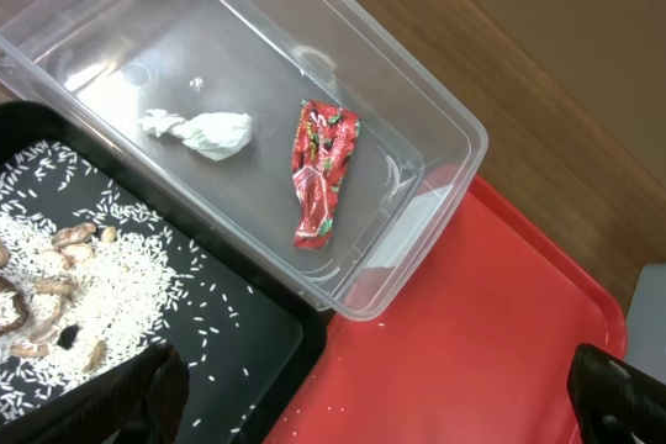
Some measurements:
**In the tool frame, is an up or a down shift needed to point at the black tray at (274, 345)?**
Down

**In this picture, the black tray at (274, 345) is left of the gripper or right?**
Left

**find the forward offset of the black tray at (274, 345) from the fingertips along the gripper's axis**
6.8in

